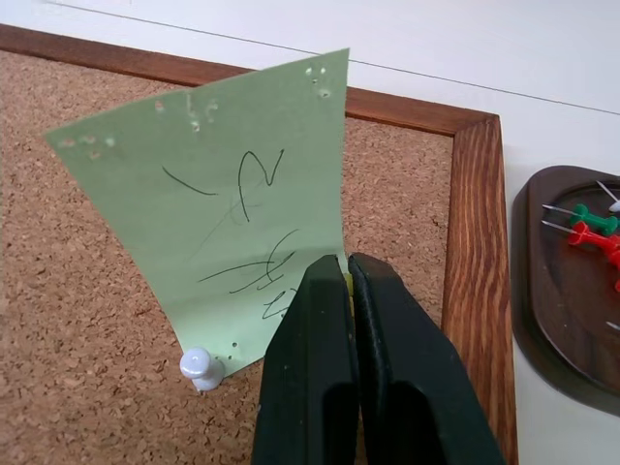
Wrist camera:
Q1. Could you estimate how far the white pushpin at [201, 366] is from the camera in m? Reply in plain English.
A1. 0.085 meters or so.

Q2. How far away does the surface at [511, 387] sit from the point where this was shot in m? Reply in plain English.
A2. Roughly 0.093 meters from the viewpoint.

Q3. depth check: the surface at [187, 357] vs the brown tray at [567, 292], which is farther
Reply in plain English.
A3. Farther: the brown tray at [567, 292]

Q4. Who is nearer to the camera, the surface at [542, 248] or the green note at [233, 233]? Reply in plain English.
A4. Looks like the green note at [233, 233].

Q5. Which sits further from the lens, the surface at [240, 392] or the surface at [434, 157]? Reply in plain English.
A5. It's the surface at [434, 157].

Q6. Who's farther from the camera here, the surface at [186, 75] or the surface at [177, 214]? Reply in plain English.
A6. That's the surface at [186, 75].

Q7. What distance separates the brown tray at [567, 292] from the white pushpin at [201, 366] in m? Reply in plain English.
A7. My estimate is 0.106 meters.

